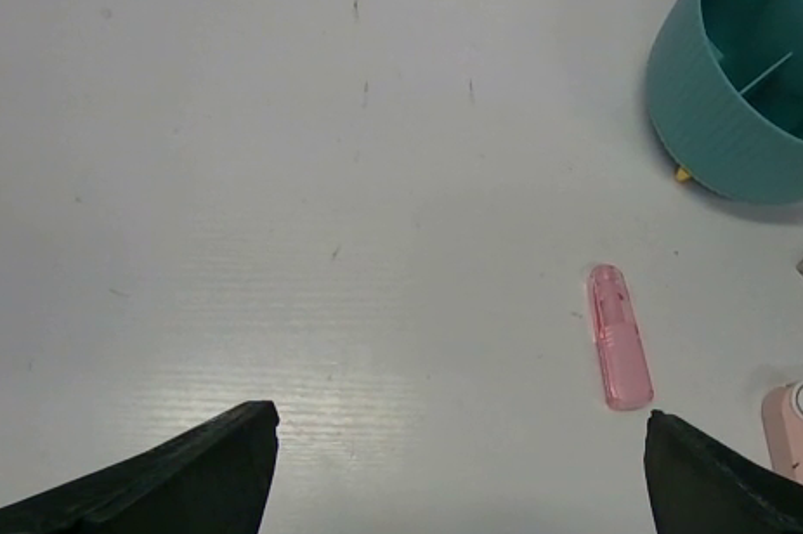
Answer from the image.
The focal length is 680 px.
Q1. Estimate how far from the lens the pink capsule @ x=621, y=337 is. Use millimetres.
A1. The depth is 390 mm.

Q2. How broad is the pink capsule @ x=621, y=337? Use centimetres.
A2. Probably around 2.5 cm.

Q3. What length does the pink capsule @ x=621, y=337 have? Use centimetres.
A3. I'd guess 8.7 cm.

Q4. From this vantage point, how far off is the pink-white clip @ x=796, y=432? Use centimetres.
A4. Close to 38.2 cm.

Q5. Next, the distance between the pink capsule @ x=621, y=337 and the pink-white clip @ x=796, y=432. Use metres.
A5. Around 0.112 m, point to point.

